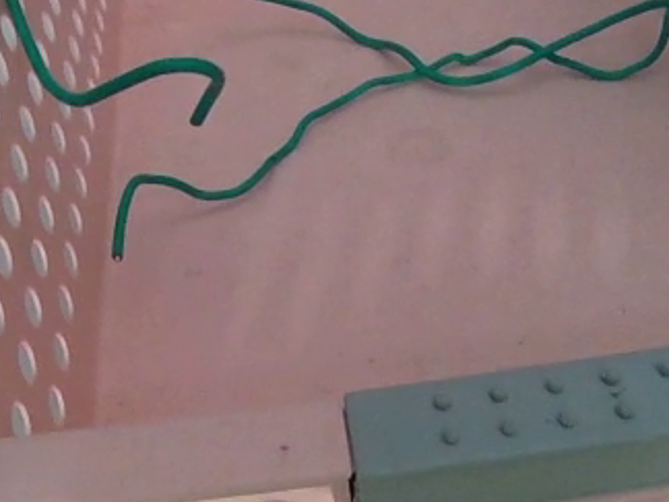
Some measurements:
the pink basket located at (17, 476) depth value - 9.0 centimetres
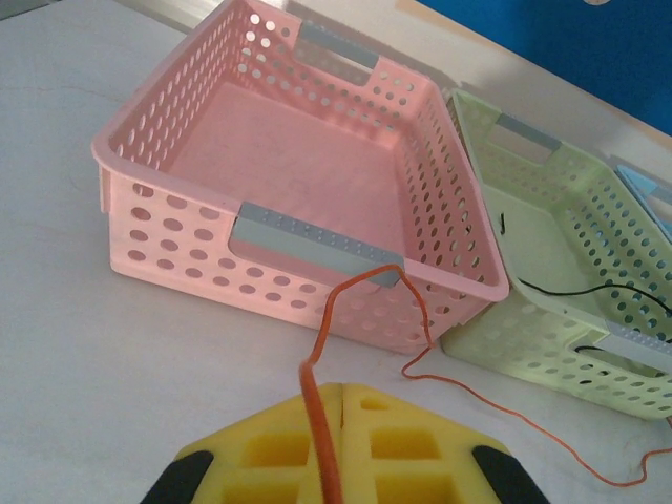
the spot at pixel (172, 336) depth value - 21.4 centimetres
